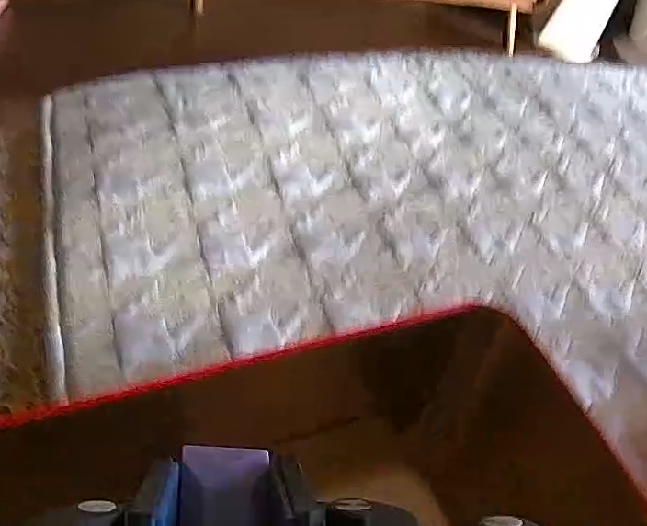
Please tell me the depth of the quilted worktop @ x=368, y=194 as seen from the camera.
35.1 centimeters

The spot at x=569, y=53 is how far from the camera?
174.1 centimeters

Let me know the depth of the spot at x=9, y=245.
29.7 centimeters

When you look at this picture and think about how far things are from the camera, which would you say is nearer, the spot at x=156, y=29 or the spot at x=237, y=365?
the spot at x=237, y=365

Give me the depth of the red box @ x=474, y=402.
23.3 centimeters

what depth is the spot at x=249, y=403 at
20.0 centimeters

